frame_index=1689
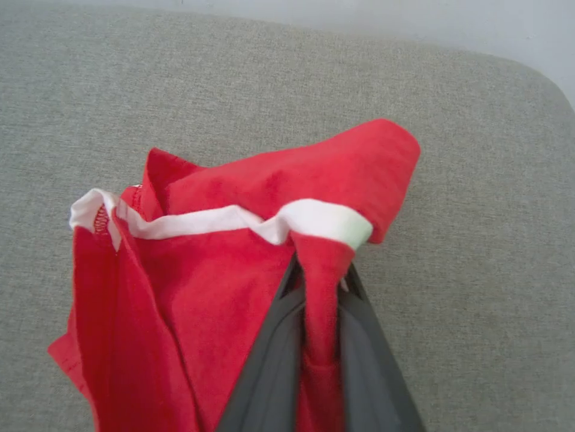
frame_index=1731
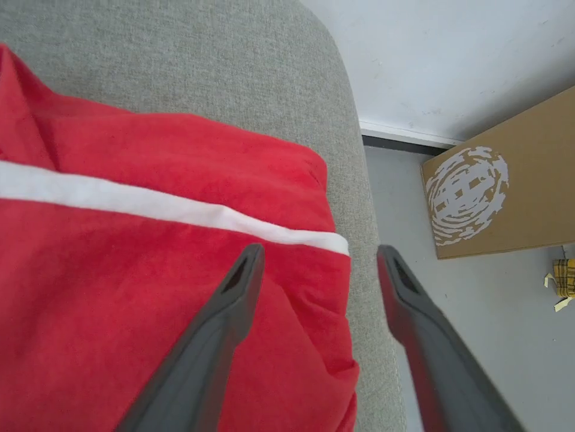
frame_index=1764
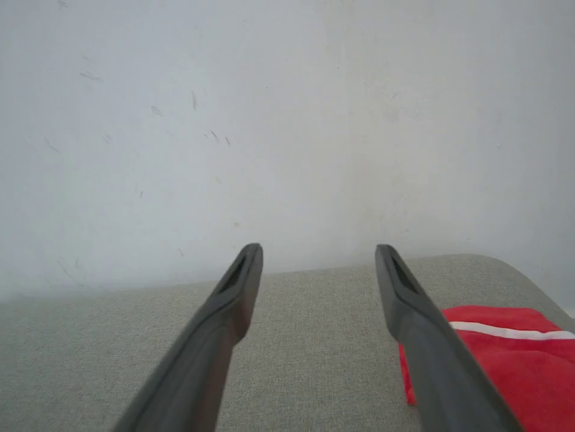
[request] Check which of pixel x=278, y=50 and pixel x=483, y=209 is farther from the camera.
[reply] pixel x=483, y=209
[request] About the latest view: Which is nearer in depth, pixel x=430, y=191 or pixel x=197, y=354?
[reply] pixel x=197, y=354
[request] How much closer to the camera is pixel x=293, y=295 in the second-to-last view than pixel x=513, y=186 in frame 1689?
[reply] 5.0 cm
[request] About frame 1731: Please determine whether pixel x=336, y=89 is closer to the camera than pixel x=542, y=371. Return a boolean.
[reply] true
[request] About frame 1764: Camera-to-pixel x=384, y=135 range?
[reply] approx. 45.7 cm
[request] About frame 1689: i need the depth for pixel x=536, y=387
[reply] approx. 16.3 cm
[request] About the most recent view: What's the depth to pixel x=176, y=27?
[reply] approx. 42.6 cm
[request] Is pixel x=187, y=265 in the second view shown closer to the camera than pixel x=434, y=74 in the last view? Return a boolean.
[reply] true
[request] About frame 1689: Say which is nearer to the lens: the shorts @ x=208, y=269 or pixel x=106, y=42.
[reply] the shorts @ x=208, y=269
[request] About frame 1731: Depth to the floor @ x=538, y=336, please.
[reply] approx. 72.2 cm
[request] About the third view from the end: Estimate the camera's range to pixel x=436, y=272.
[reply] approx. 18.1 cm
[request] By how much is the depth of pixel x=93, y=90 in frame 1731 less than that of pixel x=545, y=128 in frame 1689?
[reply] 8.7 cm
